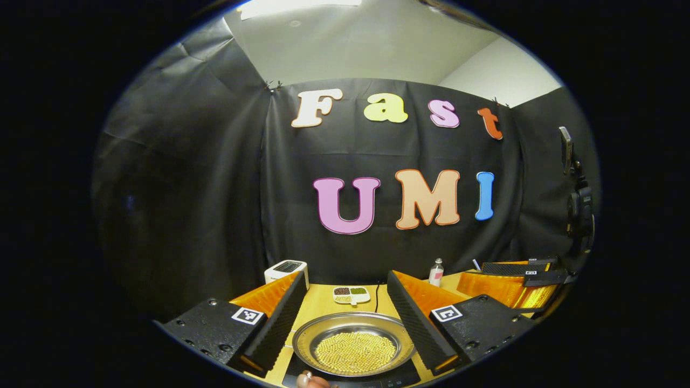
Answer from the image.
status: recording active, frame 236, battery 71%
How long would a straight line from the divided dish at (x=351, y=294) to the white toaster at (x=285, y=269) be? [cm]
30.1
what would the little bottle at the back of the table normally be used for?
it's normally used for holding a liquid.
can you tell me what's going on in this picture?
a fisheye view shows two gripper jaws over a table with a round metal pan of small yellow pieces, in front of a black backdrop with colorful letters spelling "fast umi".
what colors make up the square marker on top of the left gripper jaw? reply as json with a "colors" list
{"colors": ["black", "white"]}
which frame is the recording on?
it's on frame 236.
